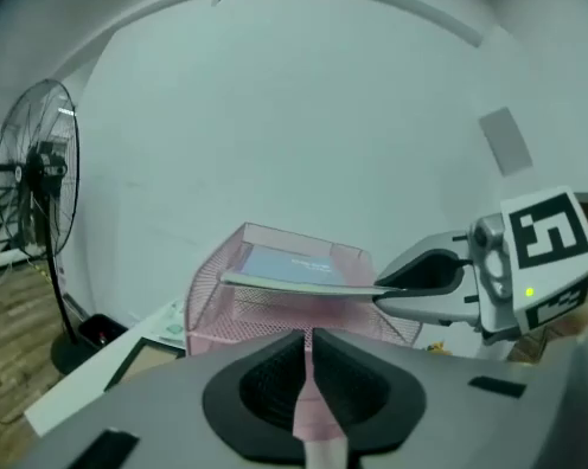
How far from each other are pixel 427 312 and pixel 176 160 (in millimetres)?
758

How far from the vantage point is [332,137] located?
1.597 ft

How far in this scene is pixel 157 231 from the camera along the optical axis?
1.950 ft

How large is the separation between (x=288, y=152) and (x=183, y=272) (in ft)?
1.81

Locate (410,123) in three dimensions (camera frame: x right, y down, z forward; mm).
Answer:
(358, -358, 450)

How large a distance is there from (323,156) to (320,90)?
0.732ft

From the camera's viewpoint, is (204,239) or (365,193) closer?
(365,193)

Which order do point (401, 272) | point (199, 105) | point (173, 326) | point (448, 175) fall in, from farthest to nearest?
point (199, 105) > point (448, 175) > point (173, 326) > point (401, 272)

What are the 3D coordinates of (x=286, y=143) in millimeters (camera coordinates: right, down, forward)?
(-25, -270, 505)

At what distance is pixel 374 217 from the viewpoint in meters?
0.50

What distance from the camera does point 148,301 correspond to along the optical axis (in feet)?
2.12

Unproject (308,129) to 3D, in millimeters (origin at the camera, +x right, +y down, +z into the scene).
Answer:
(40, -312, 492)

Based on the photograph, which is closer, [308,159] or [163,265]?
[308,159]

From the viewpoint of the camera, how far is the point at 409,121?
44.9 centimetres

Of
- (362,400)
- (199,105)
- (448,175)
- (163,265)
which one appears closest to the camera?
(362,400)

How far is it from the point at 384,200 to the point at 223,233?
50.9 centimetres

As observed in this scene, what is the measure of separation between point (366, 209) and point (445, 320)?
42.2 cm

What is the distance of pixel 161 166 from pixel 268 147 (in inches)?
16.05

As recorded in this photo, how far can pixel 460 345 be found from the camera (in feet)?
1.37

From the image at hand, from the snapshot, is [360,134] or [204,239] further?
[204,239]

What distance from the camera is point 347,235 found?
51.4cm

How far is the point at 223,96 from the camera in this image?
50.8 centimetres

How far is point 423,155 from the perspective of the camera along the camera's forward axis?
17.96 inches
